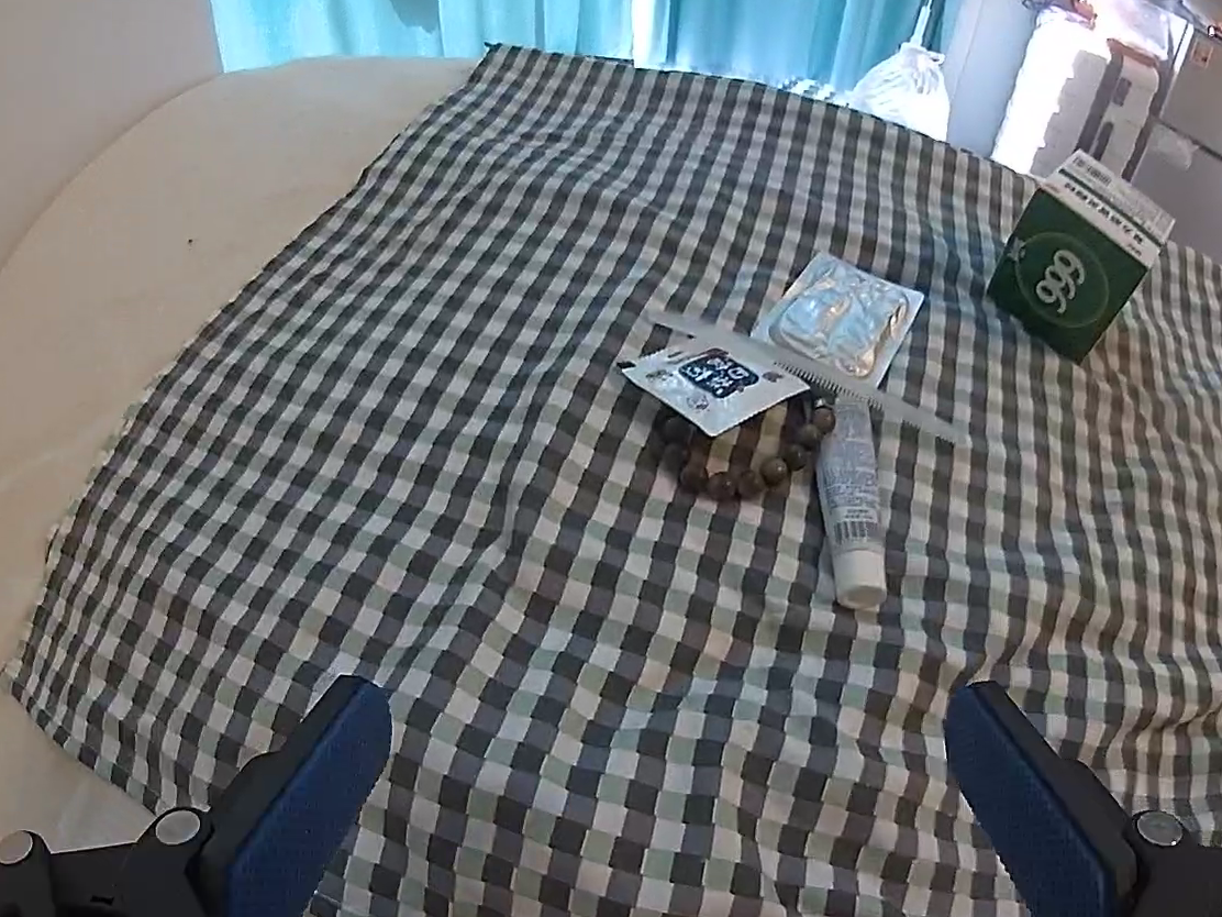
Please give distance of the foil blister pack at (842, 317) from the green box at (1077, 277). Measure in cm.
I get 14.1 centimeters.
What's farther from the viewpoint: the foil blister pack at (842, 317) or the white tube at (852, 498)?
The foil blister pack is further away.
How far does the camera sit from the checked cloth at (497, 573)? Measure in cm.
Estimated at 25.2 centimeters.
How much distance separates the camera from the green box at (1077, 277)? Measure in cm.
The green box at (1077, 277) sits about 31.3 centimeters away.
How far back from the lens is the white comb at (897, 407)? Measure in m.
Looks like 0.315 meters.
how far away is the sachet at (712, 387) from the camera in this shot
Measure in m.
Looks like 0.292 meters.
